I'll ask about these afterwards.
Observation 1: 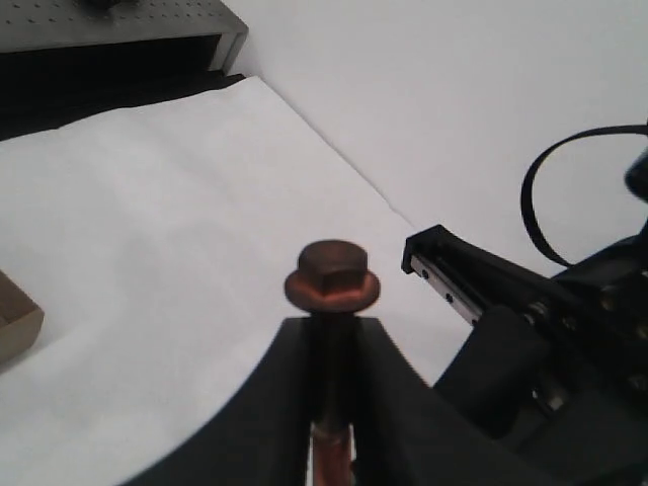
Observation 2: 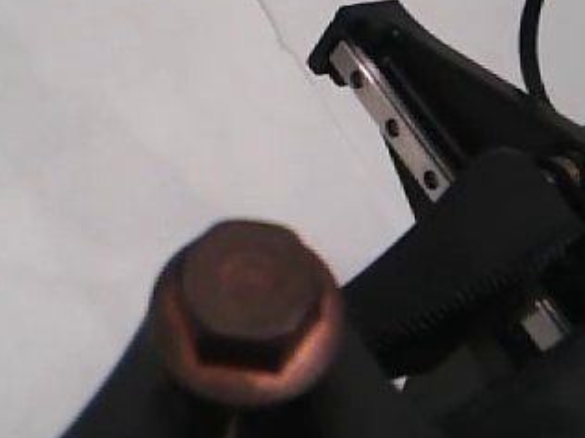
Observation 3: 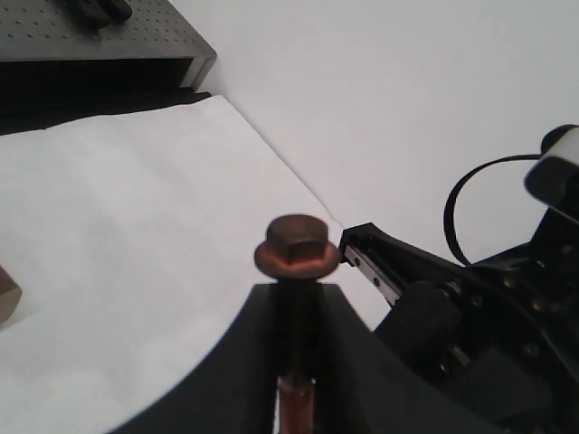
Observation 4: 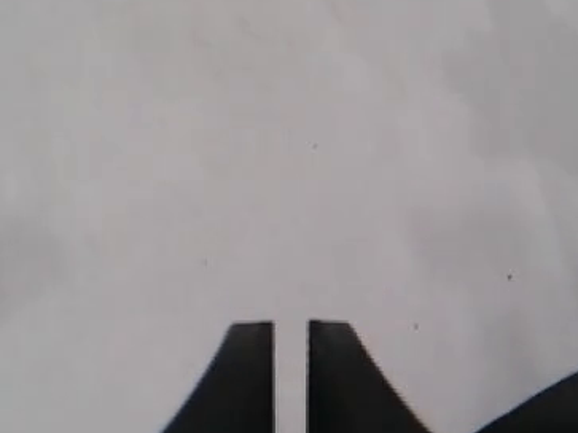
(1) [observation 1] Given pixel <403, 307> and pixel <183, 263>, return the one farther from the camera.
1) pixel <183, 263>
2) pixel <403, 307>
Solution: 2
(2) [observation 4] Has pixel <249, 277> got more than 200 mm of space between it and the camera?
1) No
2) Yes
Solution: 2
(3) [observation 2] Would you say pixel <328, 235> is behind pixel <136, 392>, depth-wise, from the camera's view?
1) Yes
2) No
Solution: 1
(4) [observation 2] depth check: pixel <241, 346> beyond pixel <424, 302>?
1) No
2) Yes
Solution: 1
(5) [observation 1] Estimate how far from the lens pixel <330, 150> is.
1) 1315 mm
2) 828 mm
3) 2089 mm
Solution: 2
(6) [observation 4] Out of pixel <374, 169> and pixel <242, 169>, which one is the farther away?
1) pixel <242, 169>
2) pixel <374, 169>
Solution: 2
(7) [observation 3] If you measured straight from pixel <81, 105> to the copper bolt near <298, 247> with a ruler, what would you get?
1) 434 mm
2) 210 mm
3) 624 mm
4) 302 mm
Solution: 3
